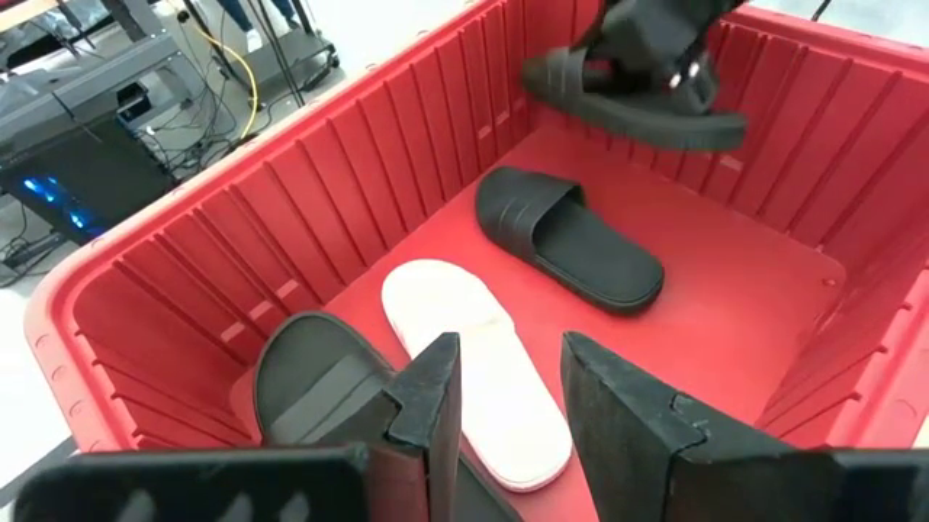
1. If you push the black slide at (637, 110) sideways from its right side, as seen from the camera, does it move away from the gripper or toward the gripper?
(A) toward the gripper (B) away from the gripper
A
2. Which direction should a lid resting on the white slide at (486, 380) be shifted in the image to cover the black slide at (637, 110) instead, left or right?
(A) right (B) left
A
